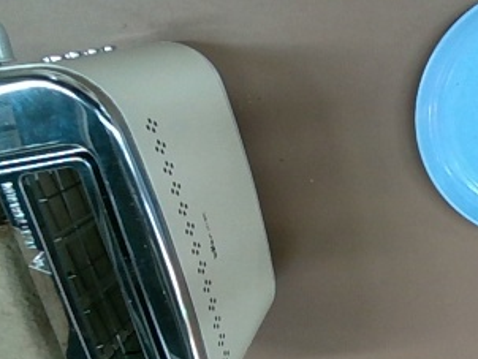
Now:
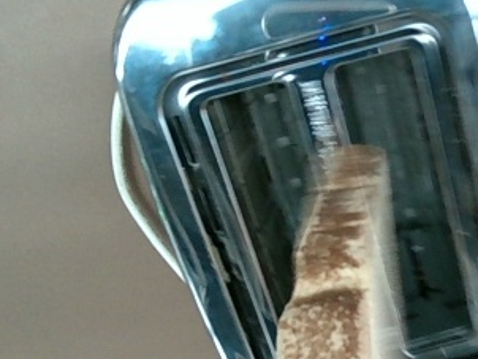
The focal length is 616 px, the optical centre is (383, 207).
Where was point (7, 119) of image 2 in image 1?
out of view
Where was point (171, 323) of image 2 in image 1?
hidden
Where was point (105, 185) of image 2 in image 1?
out of view
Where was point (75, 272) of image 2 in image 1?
out of view
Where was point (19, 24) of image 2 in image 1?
out of view
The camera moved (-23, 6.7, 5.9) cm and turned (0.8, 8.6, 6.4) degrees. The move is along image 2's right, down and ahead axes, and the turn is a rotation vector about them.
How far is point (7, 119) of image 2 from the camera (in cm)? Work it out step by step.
Same point in image 1: out of view, so can't triangulate
Depth ≈ 41.4 cm
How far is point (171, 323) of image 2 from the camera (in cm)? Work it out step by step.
Same point in image 1: hidden, so can't triangulate
Depth ≈ 47.4 cm
